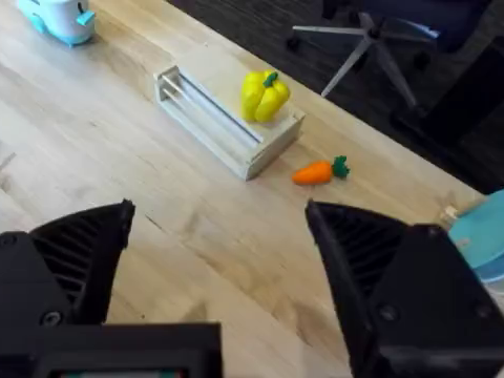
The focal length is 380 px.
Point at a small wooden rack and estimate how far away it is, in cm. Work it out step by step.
Pixel: (232, 132)
Edges: (176, 62), (281, 153)
Span in pixels = sqrt((281 - 176)**2 + (153 - 62)**2) = 139 px
True span ~ 19.4 cm
Distance = focal length * true span / span in pixels = 380 * 19.4 / 139 = 53.0 cm
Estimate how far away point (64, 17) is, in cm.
55.8
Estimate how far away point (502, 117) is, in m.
1.655
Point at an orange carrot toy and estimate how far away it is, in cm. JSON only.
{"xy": [317, 171], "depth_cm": 51.4}
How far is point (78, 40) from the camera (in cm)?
60.3
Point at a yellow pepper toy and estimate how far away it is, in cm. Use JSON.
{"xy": [263, 95], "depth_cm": 46.0}
